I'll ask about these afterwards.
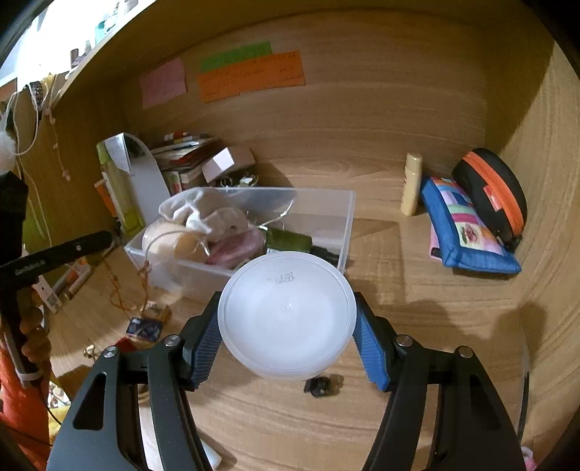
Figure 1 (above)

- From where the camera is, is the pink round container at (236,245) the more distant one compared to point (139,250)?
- yes
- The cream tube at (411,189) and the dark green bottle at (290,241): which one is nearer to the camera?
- It looks like the dark green bottle is nearer.
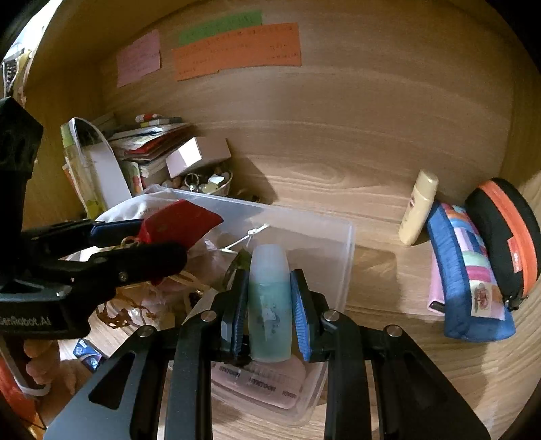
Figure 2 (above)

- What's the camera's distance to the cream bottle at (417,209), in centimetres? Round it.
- It's 21 cm away.
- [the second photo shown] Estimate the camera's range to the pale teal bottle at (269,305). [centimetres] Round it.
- Somewhere near 10 cm.
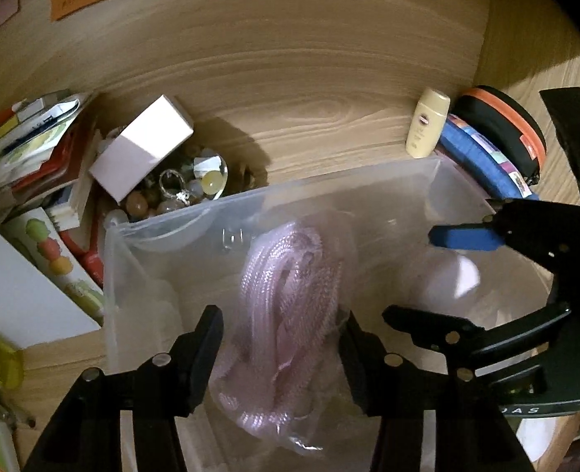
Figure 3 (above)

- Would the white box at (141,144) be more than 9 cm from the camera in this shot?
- yes
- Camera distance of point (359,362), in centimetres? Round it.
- Roughly 8 cm from the viewpoint.
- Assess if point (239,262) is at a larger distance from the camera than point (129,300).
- yes
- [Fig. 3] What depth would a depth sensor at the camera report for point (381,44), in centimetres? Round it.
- 21 cm from the camera.
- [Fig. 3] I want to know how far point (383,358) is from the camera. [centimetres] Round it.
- Its depth is about 7 cm.
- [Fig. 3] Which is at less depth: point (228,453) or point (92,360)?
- That's point (228,453).
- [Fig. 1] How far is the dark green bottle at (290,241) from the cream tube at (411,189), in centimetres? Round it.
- 21 cm or so.
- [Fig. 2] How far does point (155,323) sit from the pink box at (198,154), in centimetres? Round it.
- Straight line: 21 cm.
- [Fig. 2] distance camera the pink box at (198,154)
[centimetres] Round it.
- Approximately 25 cm.
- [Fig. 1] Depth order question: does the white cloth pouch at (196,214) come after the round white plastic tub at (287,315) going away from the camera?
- yes
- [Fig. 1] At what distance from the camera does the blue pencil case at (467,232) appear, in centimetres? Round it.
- I'd estimate 19 cm.
